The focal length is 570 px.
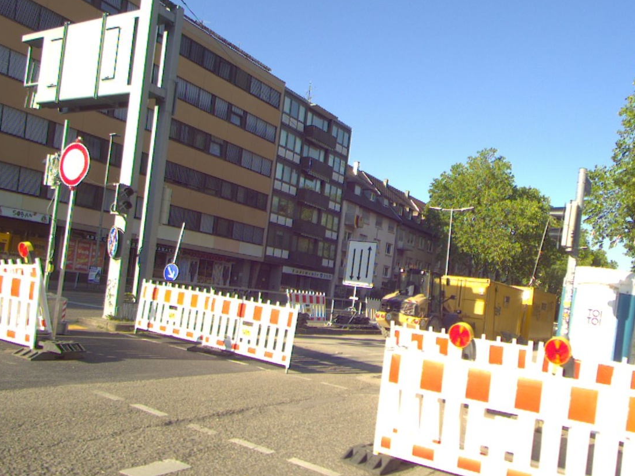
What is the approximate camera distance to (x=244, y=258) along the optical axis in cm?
4760

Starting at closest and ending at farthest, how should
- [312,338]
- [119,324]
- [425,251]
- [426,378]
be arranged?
[426,378] < [119,324] < [312,338] < [425,251]

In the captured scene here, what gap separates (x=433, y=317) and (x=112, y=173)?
25298 mm

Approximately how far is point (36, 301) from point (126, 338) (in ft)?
10.9

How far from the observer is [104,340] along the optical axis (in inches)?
417

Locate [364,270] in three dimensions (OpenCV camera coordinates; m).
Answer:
(1.71, 1.13, 20.54)

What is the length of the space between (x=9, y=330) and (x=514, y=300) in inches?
887

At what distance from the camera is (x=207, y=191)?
4546 centimetres

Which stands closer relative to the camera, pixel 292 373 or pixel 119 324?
pixel 292 373

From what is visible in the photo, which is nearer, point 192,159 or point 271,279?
point 192,159

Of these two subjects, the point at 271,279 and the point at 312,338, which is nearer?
the point at 312,338

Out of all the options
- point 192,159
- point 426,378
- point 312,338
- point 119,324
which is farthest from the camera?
point 192,159

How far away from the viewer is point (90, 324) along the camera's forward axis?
40.4 ft

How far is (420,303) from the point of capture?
18.7 meters

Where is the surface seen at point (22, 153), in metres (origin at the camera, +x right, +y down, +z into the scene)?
(-15.69, -4.28, 32.60)

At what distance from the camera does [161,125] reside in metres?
13.5

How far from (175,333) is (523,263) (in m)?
72.3

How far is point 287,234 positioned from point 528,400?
4842cm

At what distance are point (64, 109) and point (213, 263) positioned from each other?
100 feet

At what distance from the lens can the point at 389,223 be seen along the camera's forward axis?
69.7 meters

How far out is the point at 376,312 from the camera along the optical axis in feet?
63.1

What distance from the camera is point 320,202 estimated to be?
5502 cm

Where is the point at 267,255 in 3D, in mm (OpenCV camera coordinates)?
(-4251, 1535, 50059)
